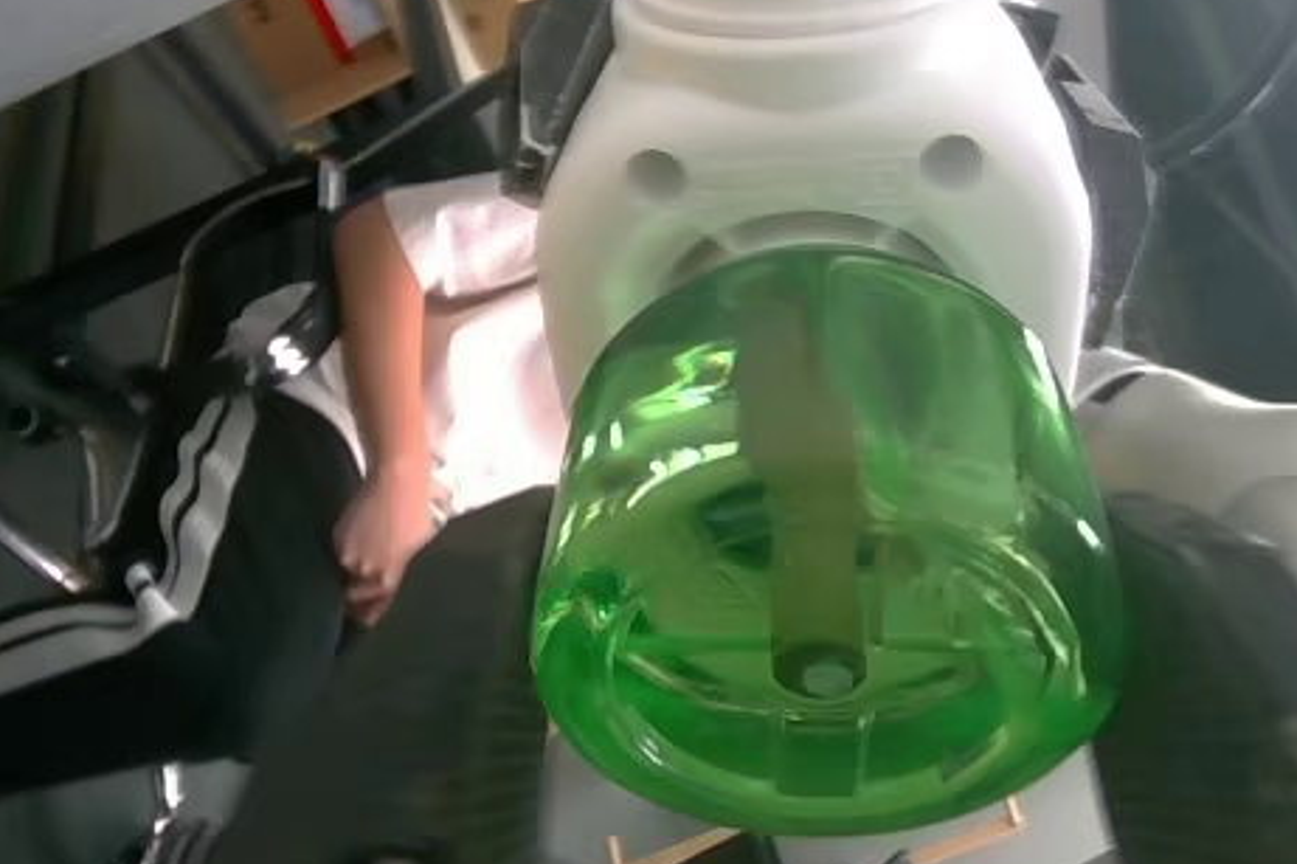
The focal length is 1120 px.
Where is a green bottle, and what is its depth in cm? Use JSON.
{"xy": [834, 600], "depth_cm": 7.9}
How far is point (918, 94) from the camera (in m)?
0.09
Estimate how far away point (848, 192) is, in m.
0.10
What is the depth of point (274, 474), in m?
0.93
